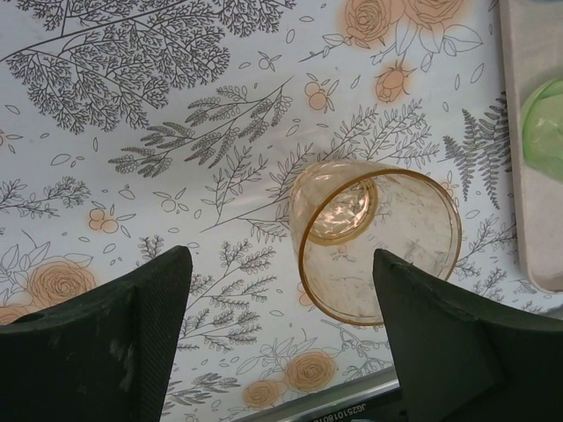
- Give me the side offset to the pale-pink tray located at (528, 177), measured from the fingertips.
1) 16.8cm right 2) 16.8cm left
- 1)
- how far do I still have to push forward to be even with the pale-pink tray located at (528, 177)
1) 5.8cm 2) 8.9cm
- 2)
